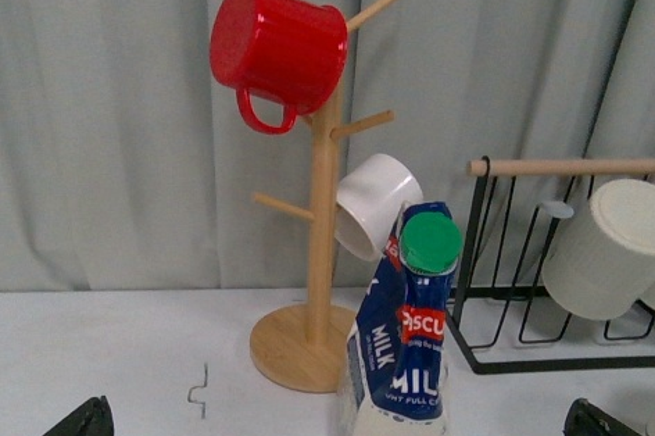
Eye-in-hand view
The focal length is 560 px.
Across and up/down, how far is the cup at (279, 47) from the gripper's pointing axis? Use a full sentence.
To center the cup at (279, 47) on the tool axis, the gripper moves 0.8 centimetres to the left and 2.7 centimetres up.
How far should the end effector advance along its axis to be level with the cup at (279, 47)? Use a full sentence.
The fingertips would draw level with the cup at (279, 47) after a forward move of 28.8 centimetres.
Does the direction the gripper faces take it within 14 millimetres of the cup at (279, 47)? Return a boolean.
False
